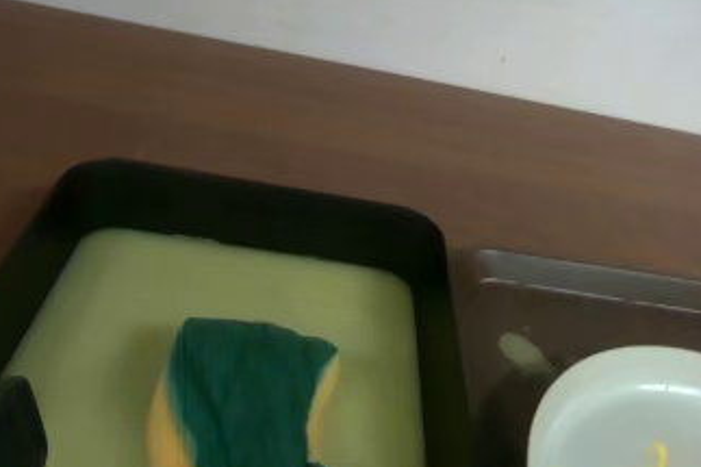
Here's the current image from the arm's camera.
[request] Suppose two grippers wait at opposite side edges of the image. Which one, left or right, has the longer reach to the small tray at column 554, row 309?
[reply] left
[request] For the small tray at column 554, row 309 to come early in a sideways sweep across the picture, which side should the sweep start on, left or right?
[reply] right
